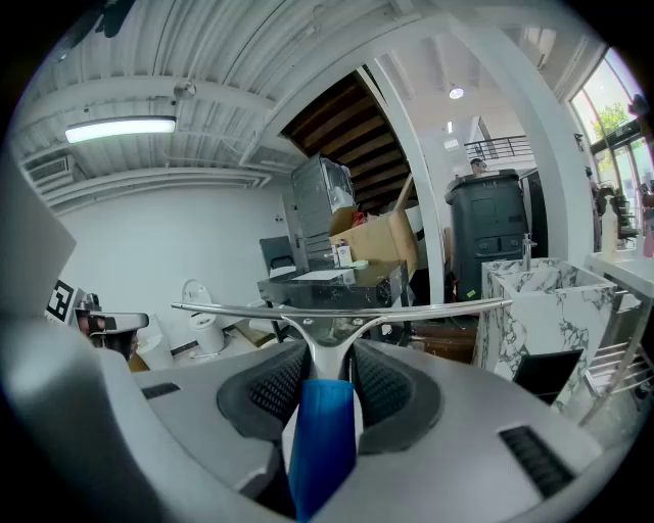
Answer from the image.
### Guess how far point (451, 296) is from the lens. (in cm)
110.3 cm

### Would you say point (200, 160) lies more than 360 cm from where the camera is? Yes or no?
no

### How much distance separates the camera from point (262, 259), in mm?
3009 mm

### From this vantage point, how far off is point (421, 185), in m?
0.948 m

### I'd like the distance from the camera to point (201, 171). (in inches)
70.0 in

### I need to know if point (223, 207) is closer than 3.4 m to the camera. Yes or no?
yes

